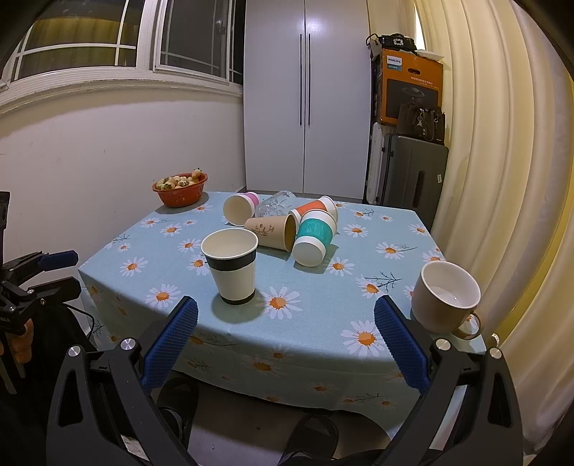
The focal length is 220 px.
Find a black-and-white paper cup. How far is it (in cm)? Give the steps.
Position in the image: (230, 250)
Opposite edges: (229, 228), (229, 303)
Span in the image = 303 - 228 = 75 px
True span ~ 10.8 cm
Distance from the camera = focal length * true span / span in the image = 220 * 10.8 / 75 = 31.7 cm
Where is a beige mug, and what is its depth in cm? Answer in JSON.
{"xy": [433, 309], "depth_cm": 21.7}
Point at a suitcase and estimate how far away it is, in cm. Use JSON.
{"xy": [413, 165], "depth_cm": 104.2}
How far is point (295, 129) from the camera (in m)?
1.579
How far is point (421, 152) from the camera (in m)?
0.989
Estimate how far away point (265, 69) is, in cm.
136.2
